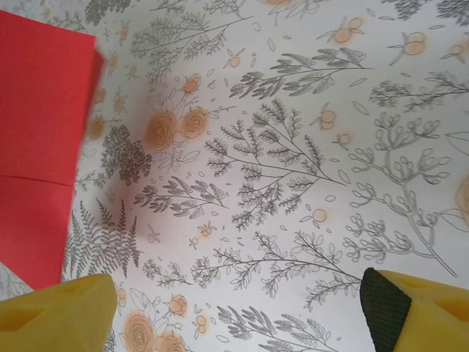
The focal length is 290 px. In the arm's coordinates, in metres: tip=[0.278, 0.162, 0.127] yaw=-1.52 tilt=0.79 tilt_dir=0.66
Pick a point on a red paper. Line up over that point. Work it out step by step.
Red paper: pixel (51, 65)
Going straight down, the gripper lands at: (326, 254)
Gap right in the picture ≈ -0.130 m
Gap up in the picture ≈ 0.121 m
Picture right, in the arm's axes = (cos(yaw), sin(yaw)) = (cos(-1.52), sin(-1.52)) = (0.051, -0.999)
Picture up, in the arm's axes = (-sin(yaw), cos(yaw)) = (0.999, 0.051)
Move = gap right × picture right + gap up × picture up = -0.130 × (0.051, -0.999) + 0.121 × (0.999, 0.051) = (0.114, 0.136) m
Target = tip + move = (0.278, 0.162) + (0.114, 0.136) = (0.392, 0.298) m
Distance to move = √(0.114² + 0.136²) = 0.177 m
Lined up to begin with (within 0.02 m)? 0.177 ≥ 0.02, so no
